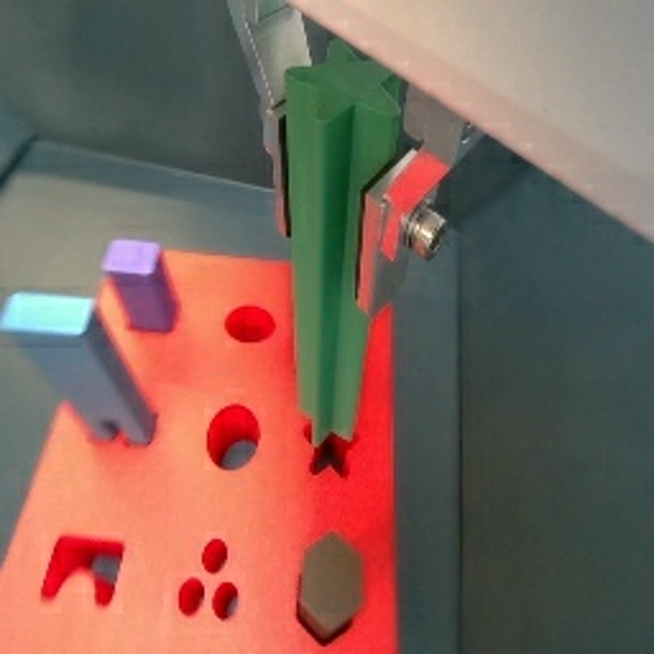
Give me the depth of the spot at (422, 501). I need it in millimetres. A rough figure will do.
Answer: 304 mm
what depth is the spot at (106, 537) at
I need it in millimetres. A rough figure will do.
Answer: 239 mm
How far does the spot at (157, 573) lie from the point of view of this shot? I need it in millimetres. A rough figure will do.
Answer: 232 mm
